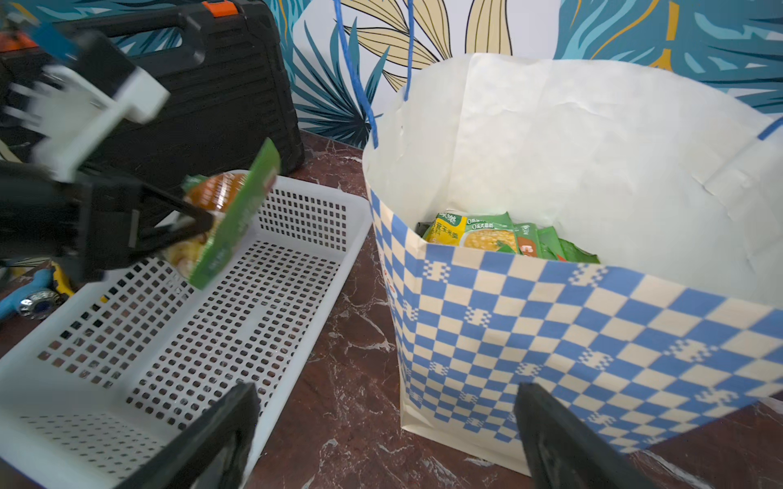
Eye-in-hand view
**Question:** If the gripper sweeps from the far right of the camera view to the far left, does it pass the green packet at column 229, row 228 after or before passing its current position?
**Answer:** after

**Question:** To keep clear of the green packet at column 229, row 228, should the operator jog the gripper to the right or left, as seen in the camera image?
**Answer:** right

